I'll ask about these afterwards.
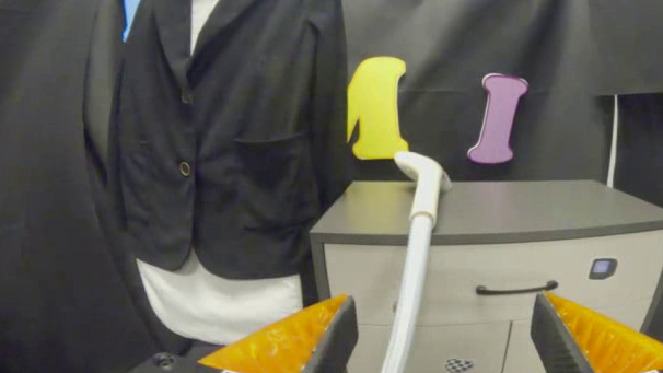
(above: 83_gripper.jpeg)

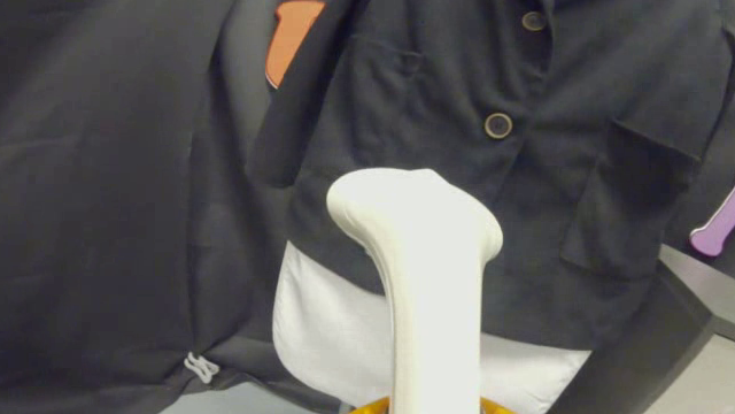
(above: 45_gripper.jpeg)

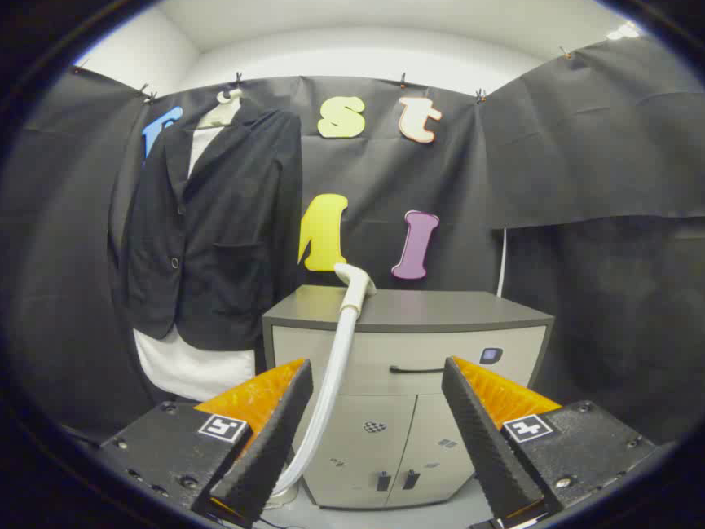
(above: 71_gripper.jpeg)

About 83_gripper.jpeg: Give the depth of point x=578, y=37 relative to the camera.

~31.1 inches.

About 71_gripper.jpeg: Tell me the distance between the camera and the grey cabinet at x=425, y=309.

~18.6 inches.

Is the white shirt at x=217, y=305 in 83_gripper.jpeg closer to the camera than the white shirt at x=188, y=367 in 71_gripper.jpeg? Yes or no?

No.

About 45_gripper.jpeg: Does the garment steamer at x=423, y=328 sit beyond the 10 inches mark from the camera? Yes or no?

No.

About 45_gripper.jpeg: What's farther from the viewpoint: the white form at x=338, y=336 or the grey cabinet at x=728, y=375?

The white form.

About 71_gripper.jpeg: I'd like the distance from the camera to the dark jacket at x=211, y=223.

~18.6 inches.

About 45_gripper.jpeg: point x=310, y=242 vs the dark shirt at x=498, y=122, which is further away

Point x=310, y=242.

